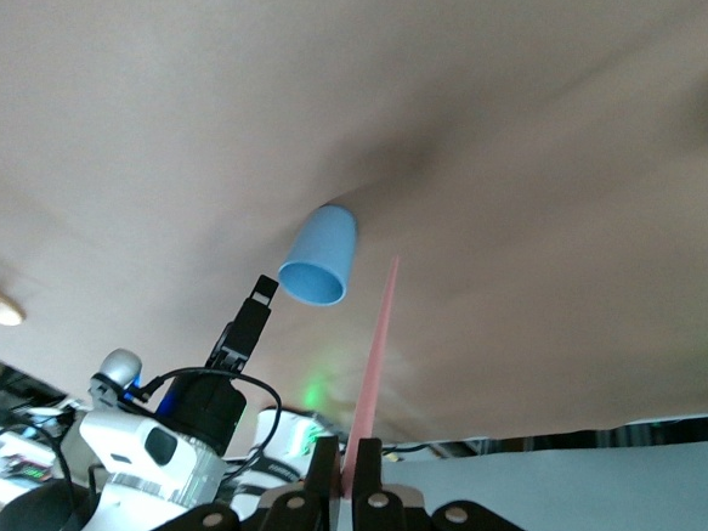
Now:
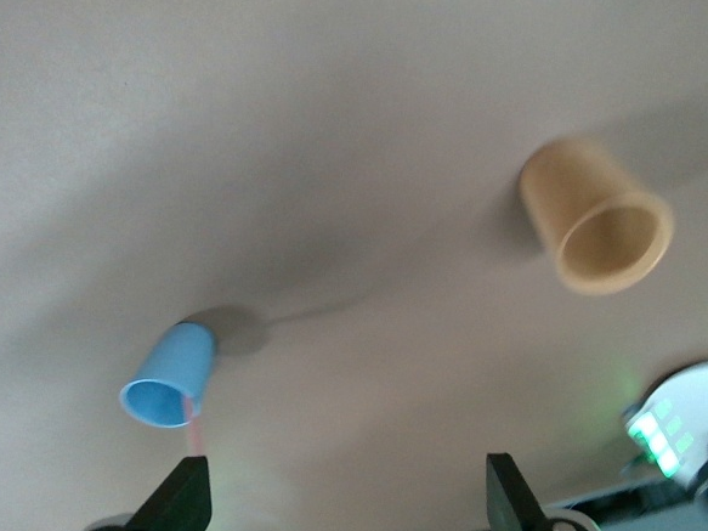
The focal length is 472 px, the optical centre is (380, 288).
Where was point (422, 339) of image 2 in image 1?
[573, 235]
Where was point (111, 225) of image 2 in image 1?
[263, 102]
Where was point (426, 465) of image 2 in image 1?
[551, 362]
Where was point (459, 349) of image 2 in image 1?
[614, 248]
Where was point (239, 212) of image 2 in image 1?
[394, 87]
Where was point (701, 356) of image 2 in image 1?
out of view
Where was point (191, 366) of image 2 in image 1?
[338, 249]
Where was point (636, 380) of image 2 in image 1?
out of view
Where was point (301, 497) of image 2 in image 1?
[421, 377]
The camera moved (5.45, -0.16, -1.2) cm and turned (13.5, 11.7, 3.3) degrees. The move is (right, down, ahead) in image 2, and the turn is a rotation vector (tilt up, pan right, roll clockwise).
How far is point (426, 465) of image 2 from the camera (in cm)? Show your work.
In image 1: (551, 362)
Lens distortion: small
Corrected for the turn = (551, 362) rotated by (-13.5, -11.7, -3.3) degrees = (462, 468)
Shift in x = 462 - 426 = 36 px
Pixels from centre = 462 - 380 = 82 px
Depth = (focal length * move right - pixels from centre * move ahead) / shift = (472 * 5.45 - 82 * (-1.2)) / 36 = (2572.4 - (-98.4)) / 36 = 2670.8 / 36 = 74.2 cm
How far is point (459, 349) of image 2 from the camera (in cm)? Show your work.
In image 1: (614, 248)
Lens distortion: small
Corrected for the turn = (614, 248) rotated by (-13.5, -11.7, -3.3) degrees = (505, 349)
Shift in x = 505 - 459 = 46 px
Pixels from centre = 505 - 380 = 125 px
Depth = (focal length * move right - pixels from centre * move ahead) / shift = (472 * 5.45 - 125 * (-1.2)) / 46 = (2572.4 - (-150)) / 46 = 2722.4 / 46 = 59.2 cm
